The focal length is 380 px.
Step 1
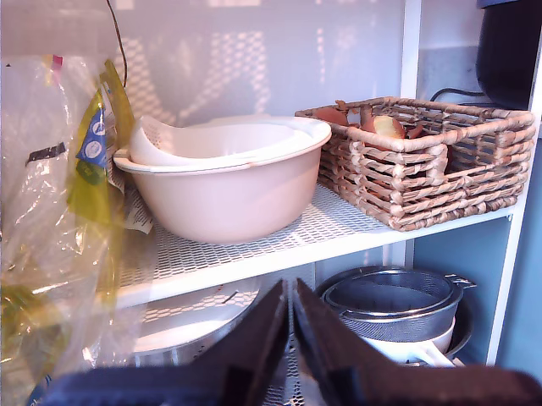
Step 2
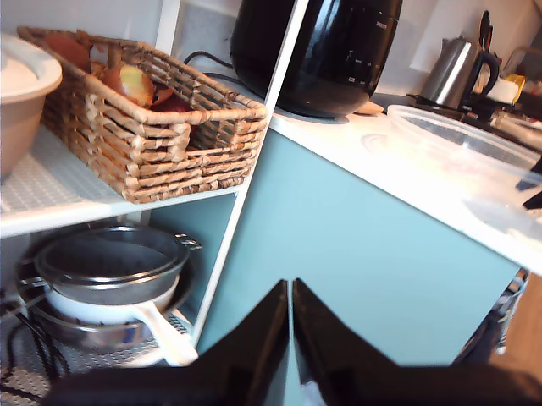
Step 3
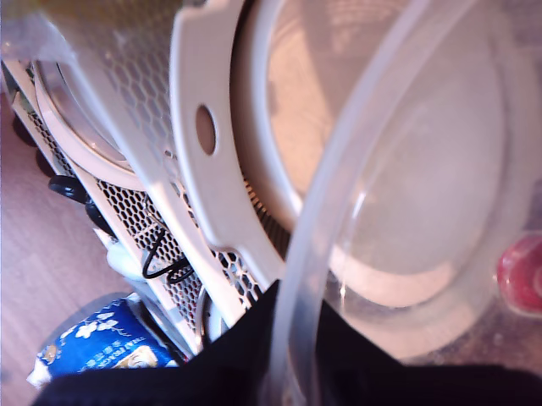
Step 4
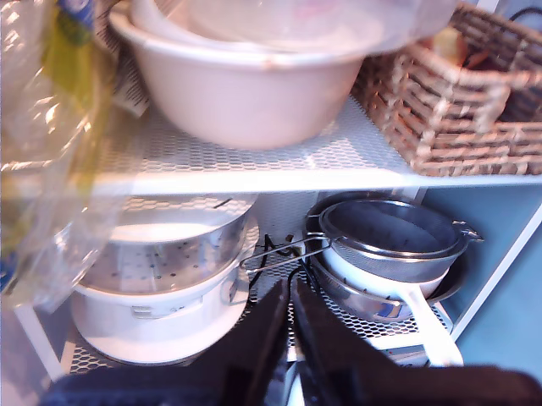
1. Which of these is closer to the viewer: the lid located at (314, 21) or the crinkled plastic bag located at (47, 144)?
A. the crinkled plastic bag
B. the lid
A.
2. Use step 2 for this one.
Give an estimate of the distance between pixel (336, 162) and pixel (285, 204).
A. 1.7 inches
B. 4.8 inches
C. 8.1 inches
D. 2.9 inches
B.
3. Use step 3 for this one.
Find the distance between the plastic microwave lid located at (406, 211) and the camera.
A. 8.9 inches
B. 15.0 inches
A.
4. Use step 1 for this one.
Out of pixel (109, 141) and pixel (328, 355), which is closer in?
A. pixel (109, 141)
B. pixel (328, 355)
B.
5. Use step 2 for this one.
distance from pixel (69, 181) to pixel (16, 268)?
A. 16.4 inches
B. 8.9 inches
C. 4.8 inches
B.
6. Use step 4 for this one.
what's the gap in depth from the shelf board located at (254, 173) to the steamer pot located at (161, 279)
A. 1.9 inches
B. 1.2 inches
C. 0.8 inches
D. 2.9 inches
D.
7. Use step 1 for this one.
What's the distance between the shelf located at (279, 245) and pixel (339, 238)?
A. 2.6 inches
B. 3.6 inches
A.
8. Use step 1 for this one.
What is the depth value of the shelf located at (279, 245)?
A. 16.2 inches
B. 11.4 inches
A.
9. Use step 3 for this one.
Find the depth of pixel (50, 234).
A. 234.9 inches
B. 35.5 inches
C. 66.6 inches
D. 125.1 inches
B.
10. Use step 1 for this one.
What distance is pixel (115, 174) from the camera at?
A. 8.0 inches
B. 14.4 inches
B.
